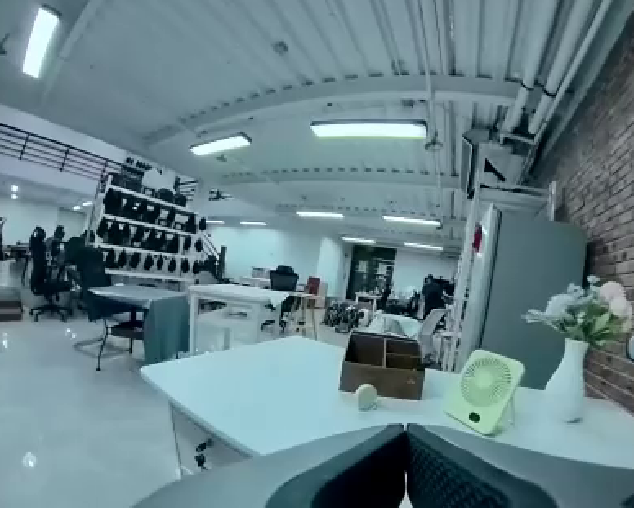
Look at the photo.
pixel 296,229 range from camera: 182.7in
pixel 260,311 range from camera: 72.2in
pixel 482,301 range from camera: 39.1in
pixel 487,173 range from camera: 82.8in
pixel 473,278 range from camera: 50.4in
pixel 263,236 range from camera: 193.5in
